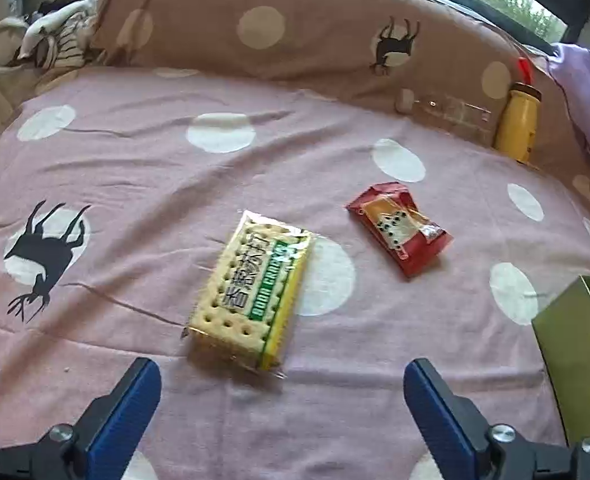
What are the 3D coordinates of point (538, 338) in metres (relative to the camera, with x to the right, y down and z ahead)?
(0.218, 0.081, 0.240)

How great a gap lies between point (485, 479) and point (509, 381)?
0.664 feet

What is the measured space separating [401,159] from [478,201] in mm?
103

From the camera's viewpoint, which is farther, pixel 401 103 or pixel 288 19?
pixel 401 103

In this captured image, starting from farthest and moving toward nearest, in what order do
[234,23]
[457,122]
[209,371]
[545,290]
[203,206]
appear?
[457,122], [234,23], [545,290], [203,206], [209,371]

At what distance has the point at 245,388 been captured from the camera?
0.579 ft

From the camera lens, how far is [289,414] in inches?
6.76

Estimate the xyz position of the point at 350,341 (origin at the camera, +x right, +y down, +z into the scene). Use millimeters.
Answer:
(36, 64, 211)

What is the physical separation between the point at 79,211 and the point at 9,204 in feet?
0.242

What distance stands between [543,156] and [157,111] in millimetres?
644

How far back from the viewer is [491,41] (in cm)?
45.0

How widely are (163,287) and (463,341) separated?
216 millimetres

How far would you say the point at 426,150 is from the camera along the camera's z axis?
40.1 cm

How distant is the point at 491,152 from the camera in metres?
0.464

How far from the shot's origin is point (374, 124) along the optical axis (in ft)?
1.346

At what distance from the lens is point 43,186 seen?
0.760ft

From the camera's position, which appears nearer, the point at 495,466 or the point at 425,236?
the point at 495,466

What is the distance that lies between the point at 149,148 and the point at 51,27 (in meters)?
0.337

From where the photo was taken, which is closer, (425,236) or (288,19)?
(425,236)

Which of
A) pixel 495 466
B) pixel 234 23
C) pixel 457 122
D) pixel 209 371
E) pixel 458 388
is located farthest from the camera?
pixel 457 122

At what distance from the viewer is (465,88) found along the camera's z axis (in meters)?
0.476

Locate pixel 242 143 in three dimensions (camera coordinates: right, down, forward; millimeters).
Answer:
(-49, -92, 317)

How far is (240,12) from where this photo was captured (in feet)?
1.368
